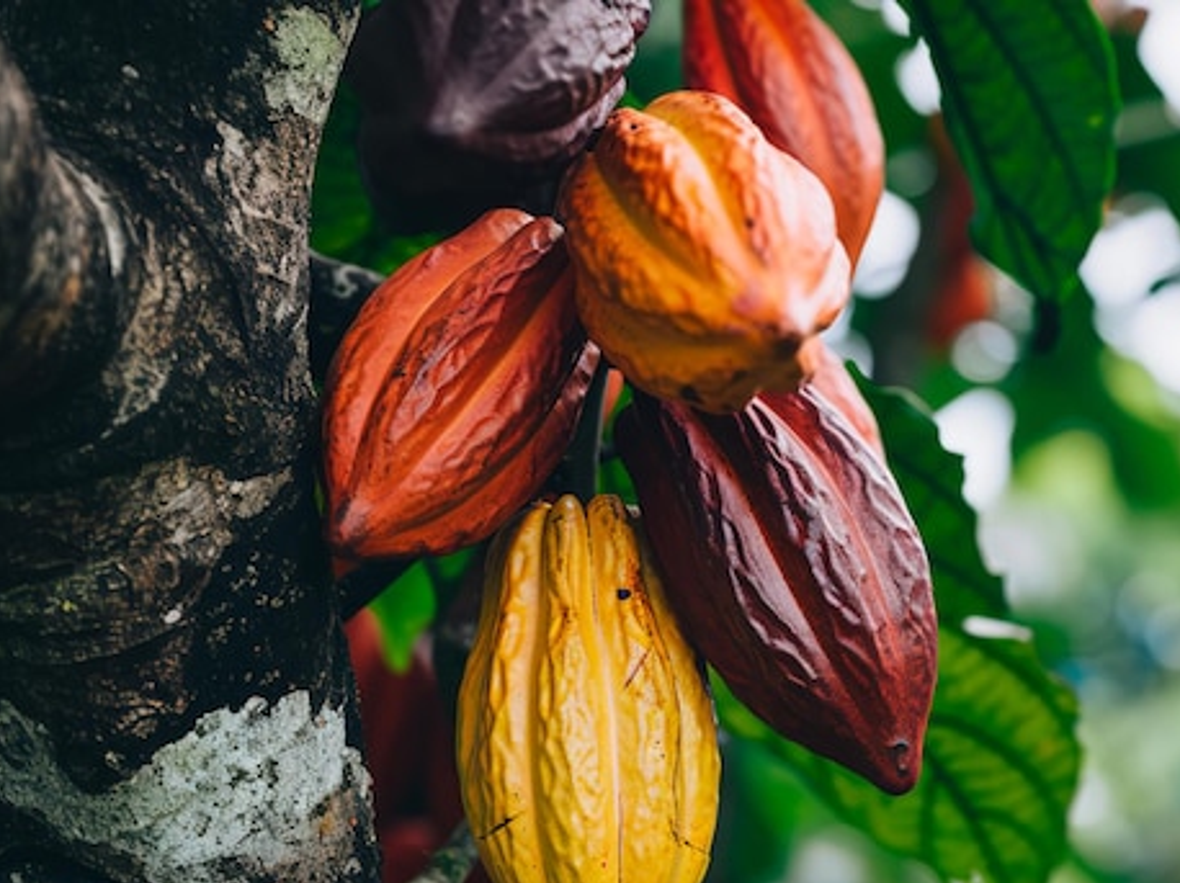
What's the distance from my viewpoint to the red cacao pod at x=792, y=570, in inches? It's roughly 30.8 in from the lens.
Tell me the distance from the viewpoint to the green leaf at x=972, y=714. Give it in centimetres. 100.9 cm, roughly.
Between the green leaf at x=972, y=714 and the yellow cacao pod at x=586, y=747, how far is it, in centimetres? The distance is about 28.9 cm.
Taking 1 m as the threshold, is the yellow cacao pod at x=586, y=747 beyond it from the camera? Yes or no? No.
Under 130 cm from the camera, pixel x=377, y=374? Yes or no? Yes.
